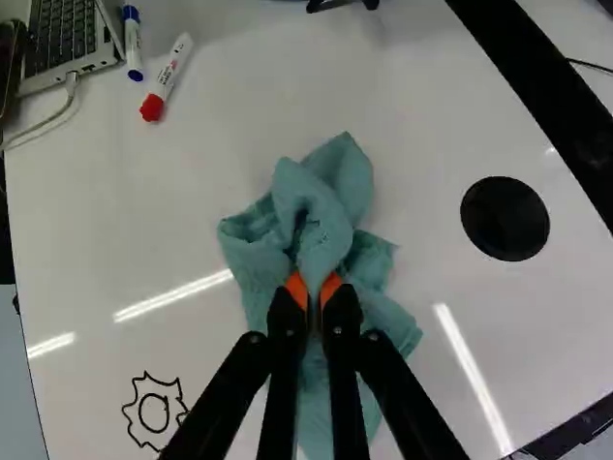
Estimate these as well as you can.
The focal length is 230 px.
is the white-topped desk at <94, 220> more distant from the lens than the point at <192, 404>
Yes.

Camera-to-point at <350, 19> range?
30.3 cm.

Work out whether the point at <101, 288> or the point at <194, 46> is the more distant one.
The point at <194, 46>.

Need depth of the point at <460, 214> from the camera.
23.2 cm.

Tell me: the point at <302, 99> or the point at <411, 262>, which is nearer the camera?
The point at <411, 262>.

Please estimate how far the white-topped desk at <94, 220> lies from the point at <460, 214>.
39.0 cm.

